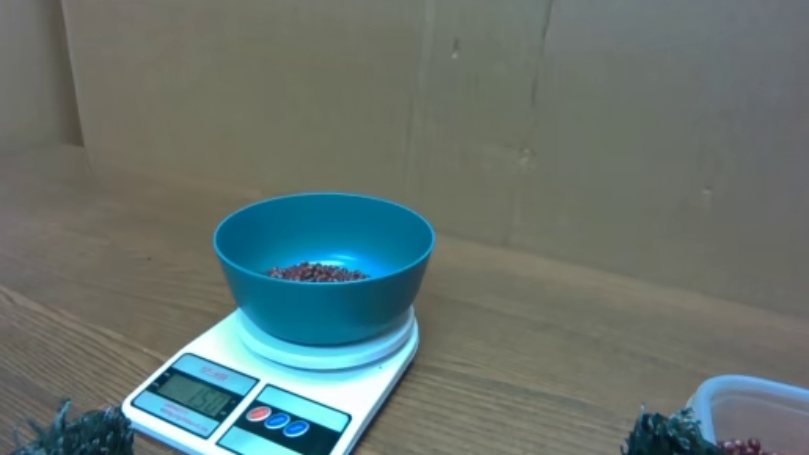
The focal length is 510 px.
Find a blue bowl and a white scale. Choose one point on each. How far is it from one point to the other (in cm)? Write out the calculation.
Blue bowl: at (360, 232), depth ≈ 46.6 cm
White scale: at (258, 402), depth ≈ 33.8 cm
Offset in the image plane ≈ 13.3 cm
Depth offset = 46.6 - 33.8 = 12.8 cm
Straight-line distance = √(offset in the image plane² + depth offset²) = √(13.3² + 12.8²) = 18.5 cm
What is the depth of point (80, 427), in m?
0.079
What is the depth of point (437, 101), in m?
0.620
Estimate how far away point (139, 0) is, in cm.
77.2
